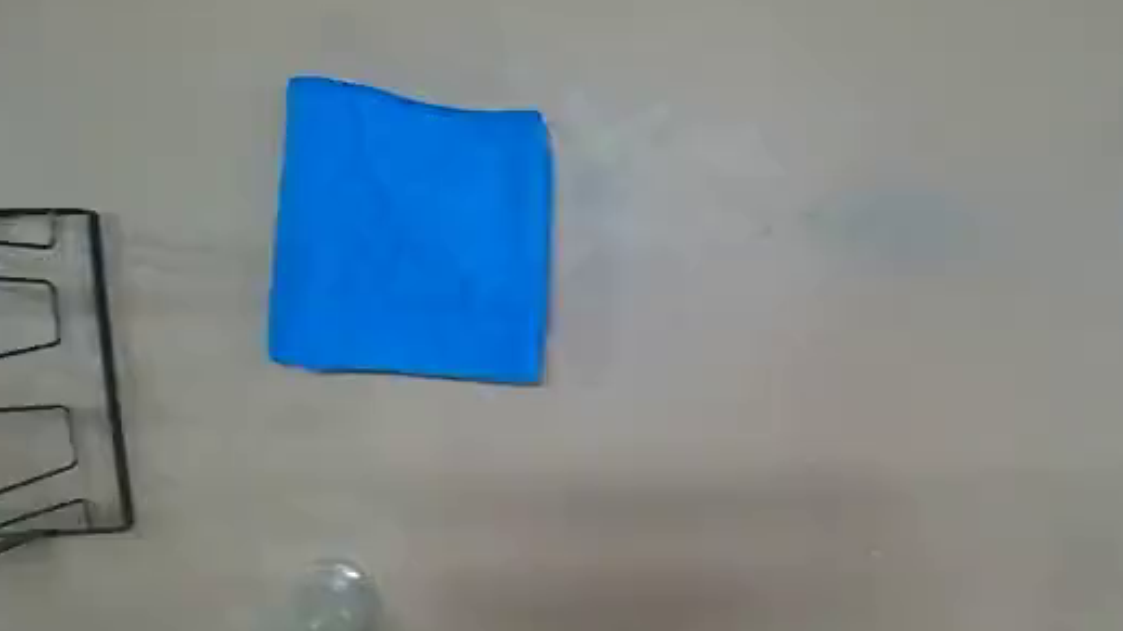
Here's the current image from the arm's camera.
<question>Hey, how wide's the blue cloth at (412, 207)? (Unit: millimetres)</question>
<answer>Around 179 mm, I'd say.</answer>
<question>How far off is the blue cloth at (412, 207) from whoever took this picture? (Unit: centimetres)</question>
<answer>That's 55.9 cm.</answer>
